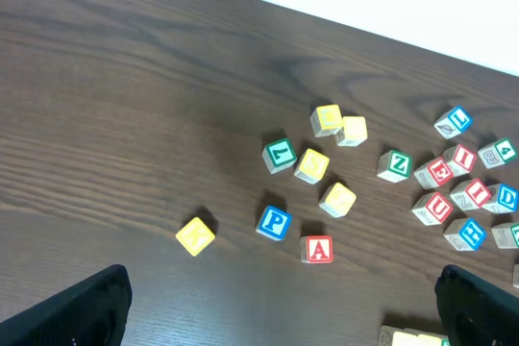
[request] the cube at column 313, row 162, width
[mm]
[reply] 32
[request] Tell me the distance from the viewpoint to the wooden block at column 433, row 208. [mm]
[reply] 391
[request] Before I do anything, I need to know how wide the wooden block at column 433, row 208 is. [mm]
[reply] 39
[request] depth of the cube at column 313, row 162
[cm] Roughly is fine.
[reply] 37
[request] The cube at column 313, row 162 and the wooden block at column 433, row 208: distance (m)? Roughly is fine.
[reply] 0.16
